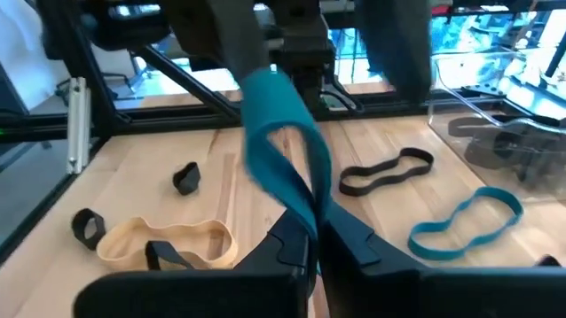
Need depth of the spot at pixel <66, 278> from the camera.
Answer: It's roughly 28.3 cm from the lens.
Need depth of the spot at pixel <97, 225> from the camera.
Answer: It's roughly 31.9 cm from the lens.
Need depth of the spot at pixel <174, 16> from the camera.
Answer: It's roughly 10.8 cm from the lens.
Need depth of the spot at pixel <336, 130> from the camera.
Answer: It's roughly 49.8 cm from the lens.
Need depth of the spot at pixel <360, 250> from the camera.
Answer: It's roughly 6.5 cm from the lens.
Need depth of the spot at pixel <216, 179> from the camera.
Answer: It's roughly 40.3 cm from the lens.
